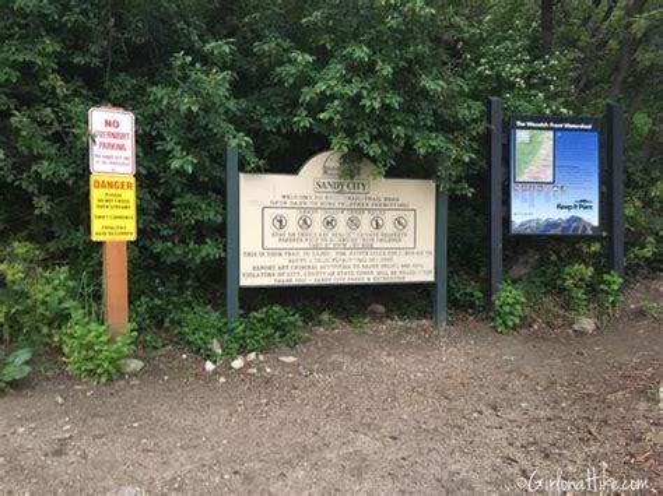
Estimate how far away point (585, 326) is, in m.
6.852
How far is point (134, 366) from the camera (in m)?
5.316
